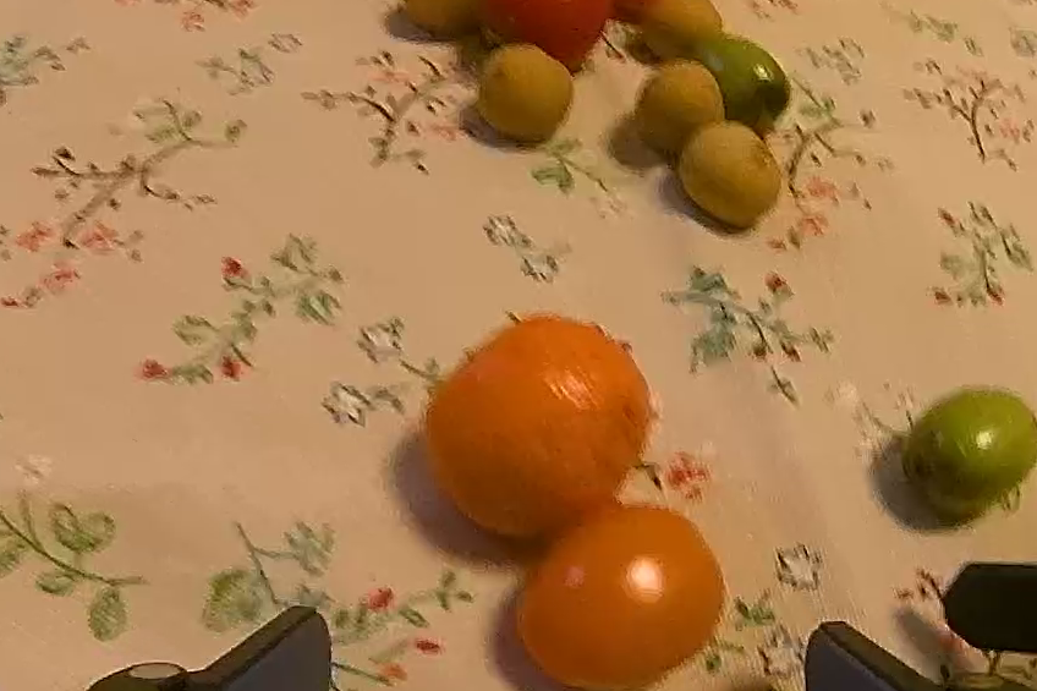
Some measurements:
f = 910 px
Question: If I tell you to grab whichever is farther right in the image, which do you take, the orange fruit near (x=535, y=428) or the green fruit near (x=970, y=450)?
a. the orange fruit
b. the green fruit
Answer: b.

Question: To push the orange fruit near (x=535, y=428) toward the green fruit near (x=970, y=450), should I put my hand on the left or right side of the orange fruit near (x=535, y=428), as seen from the camera?
a. left
b. right
Answer: a.

